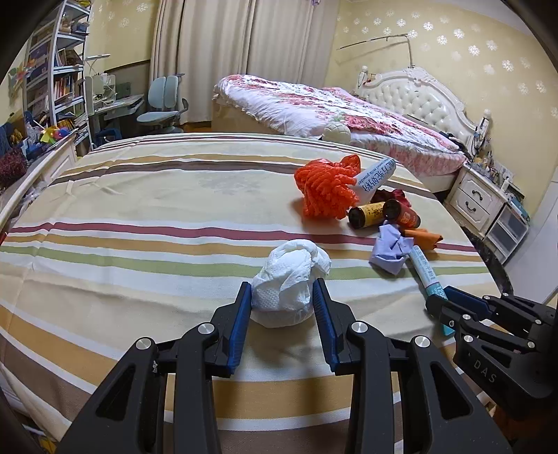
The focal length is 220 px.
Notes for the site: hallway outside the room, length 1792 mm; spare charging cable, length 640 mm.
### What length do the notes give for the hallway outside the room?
The notes give the hallway's length as 1792 mm.

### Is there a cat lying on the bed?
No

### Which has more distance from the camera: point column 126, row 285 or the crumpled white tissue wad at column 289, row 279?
Point column 126, row 285 is further.

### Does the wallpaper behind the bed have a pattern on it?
Yes

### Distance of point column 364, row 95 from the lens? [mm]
Maybe 2329 millimeters.

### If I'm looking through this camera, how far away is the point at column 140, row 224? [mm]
Maybe 177 millimeters.

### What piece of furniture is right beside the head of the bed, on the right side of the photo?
A white nightstand with drawers

